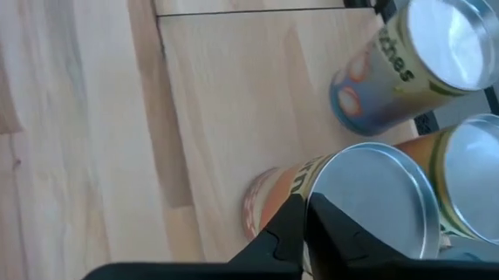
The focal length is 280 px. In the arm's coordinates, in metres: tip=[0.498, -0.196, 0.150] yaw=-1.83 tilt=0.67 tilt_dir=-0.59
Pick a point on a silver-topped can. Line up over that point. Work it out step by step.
Silver-topped can: pixel (432, 59)
Where the gripper would land: (257, 221)
Offset right in the image ≈ 0.082 m
Offset up in the image ≈ 0.084 m
Image right, in the arm's axes = (cos(yaw), sin(yaw)) = (cos(-1.83), sin(-1.83)) = (-0.256, -0.967)
Image up, in the arm's axes = (-sin(yaw), cos(yaw)) = (0.967, -0.256)
Move = offset right × image right + offset up × image up = 0.082 × (-0.256, -0.967) + 0.084 × (0.967, -0.256) = (0.060, -0.101) m
Goal = tip + move = (0.498, -0.196) + (0.060, -0.101) = (0.558, -0.297) m
Length of the move = √(0.060² + (-0.101)²) = 0.117 m
Lined up already (within 0.02 m)? 0.117 ≥ 0.02, so no
